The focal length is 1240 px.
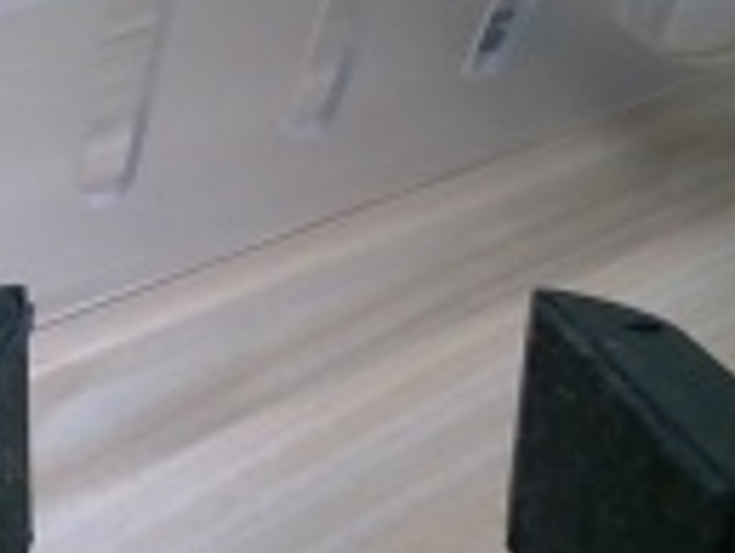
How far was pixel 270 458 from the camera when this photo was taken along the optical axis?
0.200 m

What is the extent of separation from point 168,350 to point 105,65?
0.057m

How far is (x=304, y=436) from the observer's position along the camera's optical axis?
0.205m

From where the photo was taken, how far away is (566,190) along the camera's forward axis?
259 mm

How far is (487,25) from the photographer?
222 millimetres

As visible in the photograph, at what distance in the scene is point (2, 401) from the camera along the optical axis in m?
0.096

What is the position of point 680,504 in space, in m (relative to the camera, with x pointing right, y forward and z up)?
(0.021, 0.085, -0.015)

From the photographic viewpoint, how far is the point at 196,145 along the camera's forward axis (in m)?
0.194

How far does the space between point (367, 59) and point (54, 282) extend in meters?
0.062

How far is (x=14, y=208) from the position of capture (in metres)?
0.178

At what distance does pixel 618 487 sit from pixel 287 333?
0.420 ft

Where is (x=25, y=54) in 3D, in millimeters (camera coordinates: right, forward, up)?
(-44, 158, 29)

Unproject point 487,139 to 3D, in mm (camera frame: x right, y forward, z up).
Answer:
(22, 253, 26)

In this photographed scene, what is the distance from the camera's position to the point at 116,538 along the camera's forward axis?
183 mm

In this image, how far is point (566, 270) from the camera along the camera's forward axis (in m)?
0.245

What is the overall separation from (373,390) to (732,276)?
0.082 metres
